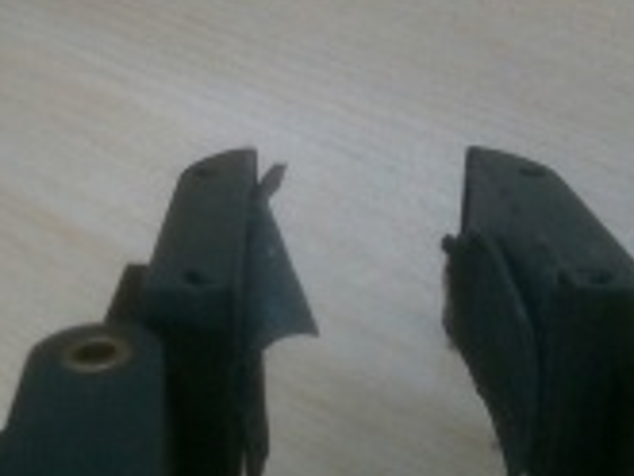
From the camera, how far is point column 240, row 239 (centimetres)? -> It's roughly 8.1 cm from the lens.
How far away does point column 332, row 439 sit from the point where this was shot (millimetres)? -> The depth is 136 mm.
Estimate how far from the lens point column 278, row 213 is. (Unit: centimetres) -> Around 14.9 cm.
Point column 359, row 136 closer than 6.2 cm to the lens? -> No.
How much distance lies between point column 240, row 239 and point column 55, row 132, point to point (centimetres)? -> Approximately 9.5 cm.
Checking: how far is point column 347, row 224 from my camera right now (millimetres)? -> Somewhere near 147 mm.
